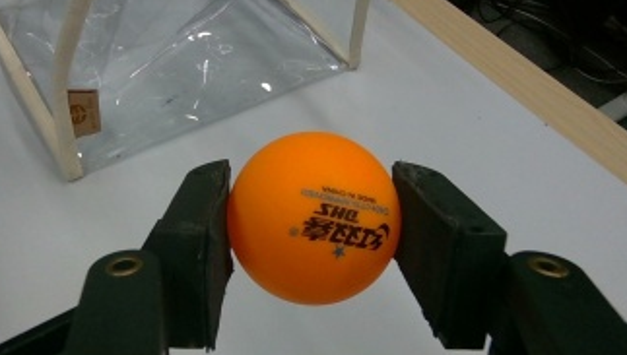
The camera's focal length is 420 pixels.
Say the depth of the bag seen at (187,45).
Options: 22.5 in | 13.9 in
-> 13.9 in
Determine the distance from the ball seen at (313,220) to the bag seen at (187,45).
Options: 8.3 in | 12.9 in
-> 12.9 in
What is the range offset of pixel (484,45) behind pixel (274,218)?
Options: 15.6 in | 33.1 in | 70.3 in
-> 15.6 in
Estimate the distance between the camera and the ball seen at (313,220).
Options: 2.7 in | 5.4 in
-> 2.7 in
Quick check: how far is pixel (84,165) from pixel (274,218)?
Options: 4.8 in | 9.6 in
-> 9.6 in
